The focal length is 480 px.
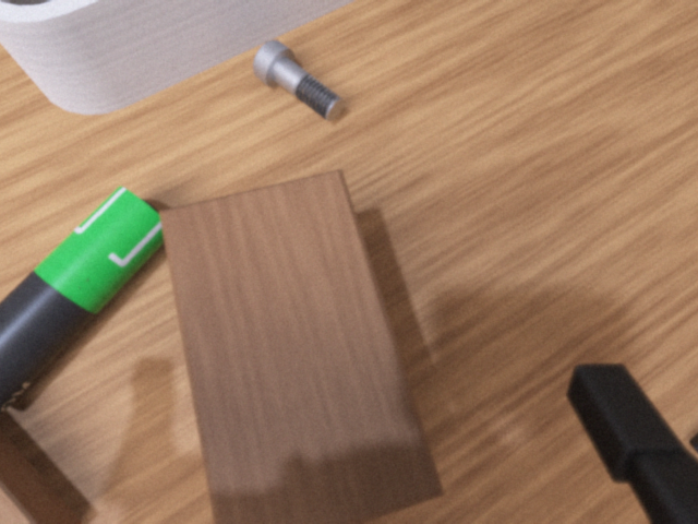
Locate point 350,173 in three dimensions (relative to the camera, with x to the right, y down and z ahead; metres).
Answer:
(0.001, -0.032, 0.175)

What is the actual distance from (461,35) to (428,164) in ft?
0.207

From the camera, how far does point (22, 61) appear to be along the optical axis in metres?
0.158

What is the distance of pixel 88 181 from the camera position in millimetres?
171

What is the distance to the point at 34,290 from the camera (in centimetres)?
13.6

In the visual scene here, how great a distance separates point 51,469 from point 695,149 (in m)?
0.244

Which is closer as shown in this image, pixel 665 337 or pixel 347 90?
pixel 665 337

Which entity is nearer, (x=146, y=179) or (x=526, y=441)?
(x=526, y=441)

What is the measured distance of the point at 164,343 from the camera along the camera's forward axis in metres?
0.153

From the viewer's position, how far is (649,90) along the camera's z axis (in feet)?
0.625

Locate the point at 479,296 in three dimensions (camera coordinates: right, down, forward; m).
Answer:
(0.044, 0.012, 0.160)

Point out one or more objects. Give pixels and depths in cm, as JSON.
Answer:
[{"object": "battery", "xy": [56, 301], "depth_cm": 13.7}, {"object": "bolt", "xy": [295, 79], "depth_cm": 17.3}, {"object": "block", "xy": [293, 359], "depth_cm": 10.8}]

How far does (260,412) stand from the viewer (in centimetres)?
10.4

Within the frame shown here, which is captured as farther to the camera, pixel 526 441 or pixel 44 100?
pixel 44 100

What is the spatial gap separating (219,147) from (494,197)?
101 millimetres

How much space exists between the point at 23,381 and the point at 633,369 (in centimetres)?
18.3

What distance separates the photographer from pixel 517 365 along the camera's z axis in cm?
15.3

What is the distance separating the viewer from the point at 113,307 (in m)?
0.156
